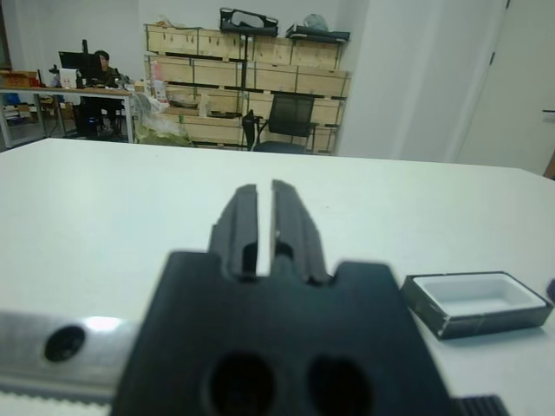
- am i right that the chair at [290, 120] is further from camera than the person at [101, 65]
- no
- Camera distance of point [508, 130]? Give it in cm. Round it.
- 238 cm
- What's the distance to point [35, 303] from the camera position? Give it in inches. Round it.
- 7 in
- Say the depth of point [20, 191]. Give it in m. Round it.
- 0.37 m
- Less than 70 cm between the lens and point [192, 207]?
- yes
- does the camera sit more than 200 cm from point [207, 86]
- yes
